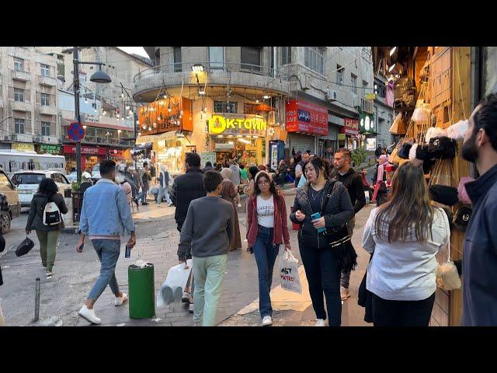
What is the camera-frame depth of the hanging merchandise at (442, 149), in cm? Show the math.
Opposite edges: (428, 147), (457, 147)
Physical size across the line of sight ≈ 25.7 cm
Size in the image = 457 - 428 = 29 px
Focal length ≈ 380 px
Distance from the camera = focal length × physical size / size in the image = 380 × 25.7 / 29 = 336.8 cm
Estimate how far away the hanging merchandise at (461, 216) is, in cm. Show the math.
Opposite edges: (467, 205), (457, 229)
Physical size across the line of sight ≈ 22.1 cm
Size in the image = √((467 - 457)² + (229 - 205)²) = 26 px
Distance from the camera = focal length × physical size / size in the image = 380 × 22.1 / 26 = 323.0 cm
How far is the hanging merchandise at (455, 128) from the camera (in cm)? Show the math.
Opposite edges: (446, 129), (467, 129)
Physical size across the line of sight ≈ 17.9 cm
Size in the image = 467 - 446 = 21 px
Distance from the camera = focal length × physical size / size in the image = 380 × 17.9 / 21 = 323.9 cm
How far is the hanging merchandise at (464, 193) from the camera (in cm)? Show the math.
Opposite edges: (466, 176), (463, 204)
Physical size across the line of sight ≈ 22.9 cm
Size in the image = √((466 - 463)² + (204 - 176)²) = 28 px
Distance from the camera = focal length × physical size / size in the image = 380 × 22.9 / 28 = 310.8 cm
